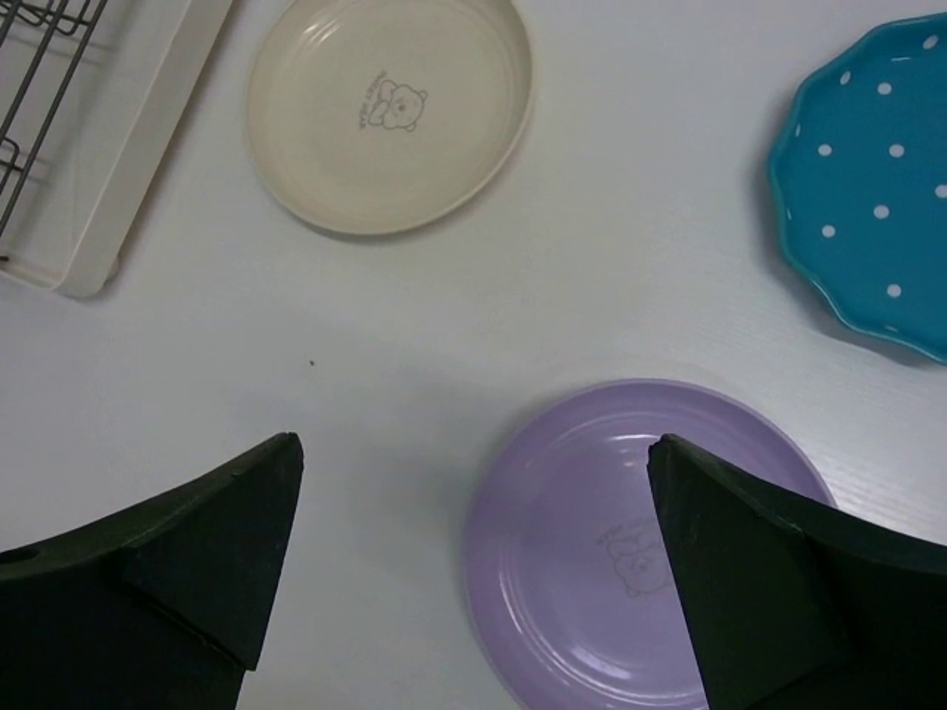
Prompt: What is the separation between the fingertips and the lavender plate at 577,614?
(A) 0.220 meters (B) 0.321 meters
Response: A

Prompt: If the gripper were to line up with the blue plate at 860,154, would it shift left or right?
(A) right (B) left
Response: A

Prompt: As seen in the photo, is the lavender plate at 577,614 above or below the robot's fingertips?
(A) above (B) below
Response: B

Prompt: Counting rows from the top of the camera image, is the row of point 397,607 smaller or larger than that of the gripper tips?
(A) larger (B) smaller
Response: A

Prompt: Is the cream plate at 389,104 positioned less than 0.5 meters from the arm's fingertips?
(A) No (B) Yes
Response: B

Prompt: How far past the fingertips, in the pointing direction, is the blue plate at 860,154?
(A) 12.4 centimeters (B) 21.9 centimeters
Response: B

